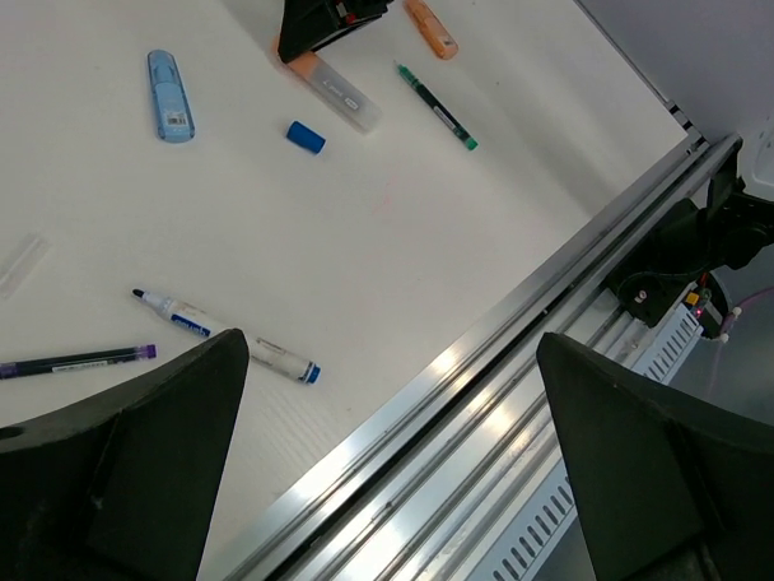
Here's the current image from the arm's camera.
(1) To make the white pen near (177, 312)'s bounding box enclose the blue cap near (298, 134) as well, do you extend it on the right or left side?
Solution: Right
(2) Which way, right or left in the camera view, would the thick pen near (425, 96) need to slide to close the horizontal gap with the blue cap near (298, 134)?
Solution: Left
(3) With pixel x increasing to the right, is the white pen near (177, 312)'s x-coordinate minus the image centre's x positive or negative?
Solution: Negative
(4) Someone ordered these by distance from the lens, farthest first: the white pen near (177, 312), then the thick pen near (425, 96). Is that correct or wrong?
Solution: Wrong
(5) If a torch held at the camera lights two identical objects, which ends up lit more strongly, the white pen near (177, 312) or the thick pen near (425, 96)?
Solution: The white pen
